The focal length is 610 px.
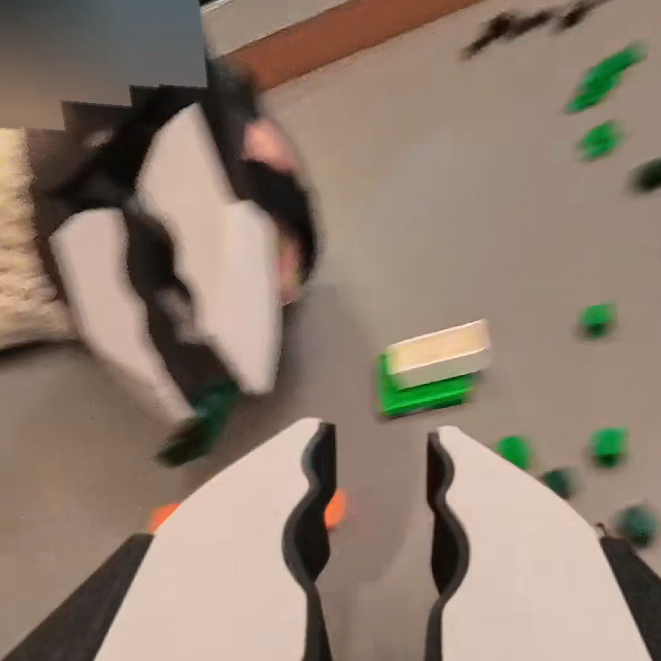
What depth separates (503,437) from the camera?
0.211 metres

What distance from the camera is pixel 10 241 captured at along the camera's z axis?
1.152 ft

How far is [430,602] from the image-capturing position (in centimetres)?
17.5

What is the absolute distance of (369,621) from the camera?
177 millimetres

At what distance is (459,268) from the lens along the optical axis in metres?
0.286

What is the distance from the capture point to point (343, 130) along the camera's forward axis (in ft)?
1.383

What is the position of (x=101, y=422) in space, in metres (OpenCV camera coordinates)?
(-0.109, 0.049, 0.299)

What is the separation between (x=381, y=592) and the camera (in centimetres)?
18.3

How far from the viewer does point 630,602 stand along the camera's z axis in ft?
0.238

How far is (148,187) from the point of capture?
0.710ft

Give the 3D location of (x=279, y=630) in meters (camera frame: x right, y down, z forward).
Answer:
(-0.007, 0.039, 0.071)
